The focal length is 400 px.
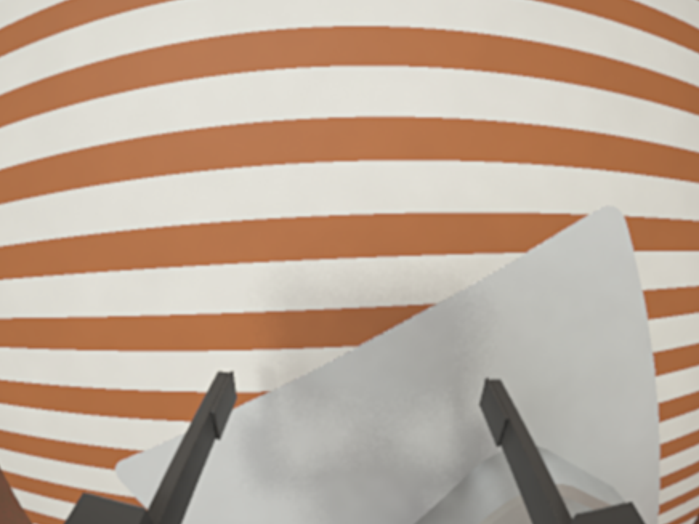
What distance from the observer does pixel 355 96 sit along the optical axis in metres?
0.126

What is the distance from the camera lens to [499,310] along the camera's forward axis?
14.4 cm

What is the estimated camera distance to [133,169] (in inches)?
4.96

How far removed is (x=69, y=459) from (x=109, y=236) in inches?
4.87

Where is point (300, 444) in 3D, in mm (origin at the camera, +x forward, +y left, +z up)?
(152, 20, -75)

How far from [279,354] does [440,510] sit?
0.353 ft

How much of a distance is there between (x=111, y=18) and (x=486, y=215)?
0.521 feet

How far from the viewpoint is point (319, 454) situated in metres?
0.153

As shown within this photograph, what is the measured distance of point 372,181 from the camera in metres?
0.132

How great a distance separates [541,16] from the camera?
0.121 m

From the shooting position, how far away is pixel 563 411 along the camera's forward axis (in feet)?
0.513

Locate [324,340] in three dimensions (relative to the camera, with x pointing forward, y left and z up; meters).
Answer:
(0.143, 0.009, -0.029)

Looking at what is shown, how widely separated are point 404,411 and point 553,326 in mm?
70

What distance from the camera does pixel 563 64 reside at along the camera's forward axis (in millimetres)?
125

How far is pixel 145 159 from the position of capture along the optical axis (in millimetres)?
126

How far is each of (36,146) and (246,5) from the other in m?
0.098

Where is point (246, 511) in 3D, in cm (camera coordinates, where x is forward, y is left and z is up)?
(16.0, 4.9, -11.8)
